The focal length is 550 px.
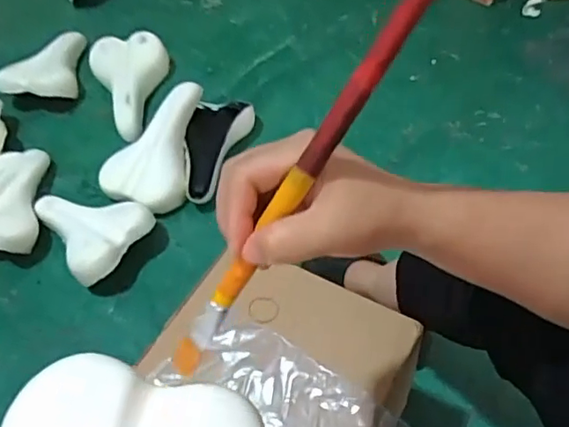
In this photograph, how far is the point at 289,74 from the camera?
1.267 m

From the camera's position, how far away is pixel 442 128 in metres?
1.088

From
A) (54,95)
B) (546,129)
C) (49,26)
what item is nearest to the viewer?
(546,129)

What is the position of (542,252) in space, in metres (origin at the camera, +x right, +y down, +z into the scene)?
(0.150, 0.023, 0.316)

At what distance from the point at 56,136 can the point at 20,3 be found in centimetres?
52.4

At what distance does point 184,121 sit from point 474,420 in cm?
72.1

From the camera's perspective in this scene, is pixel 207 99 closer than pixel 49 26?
Yes

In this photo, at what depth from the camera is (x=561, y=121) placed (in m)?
1.075

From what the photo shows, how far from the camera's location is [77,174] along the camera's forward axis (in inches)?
43.77

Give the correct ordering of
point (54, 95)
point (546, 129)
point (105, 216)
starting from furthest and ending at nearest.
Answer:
point (54, 95)
point (546, 129)
point (105, 216)

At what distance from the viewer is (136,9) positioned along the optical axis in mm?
1443

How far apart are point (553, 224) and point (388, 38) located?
15.1 centimetres

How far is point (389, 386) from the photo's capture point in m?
0.527

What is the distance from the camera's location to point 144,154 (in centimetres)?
102.4

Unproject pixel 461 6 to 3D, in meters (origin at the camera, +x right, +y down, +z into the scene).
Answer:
(0.422, -0.487, 1.346)

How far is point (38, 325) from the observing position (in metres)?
0.900

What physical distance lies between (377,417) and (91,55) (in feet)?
3.394

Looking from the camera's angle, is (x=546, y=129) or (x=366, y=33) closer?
(x=546, y=129)

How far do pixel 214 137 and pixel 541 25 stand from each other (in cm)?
81.5

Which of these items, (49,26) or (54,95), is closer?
(54,95)

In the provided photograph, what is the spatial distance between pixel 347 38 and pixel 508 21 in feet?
1.271

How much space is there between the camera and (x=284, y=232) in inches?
11.67

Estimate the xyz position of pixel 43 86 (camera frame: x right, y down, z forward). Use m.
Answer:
(-0.486, -0.253, 1.169)
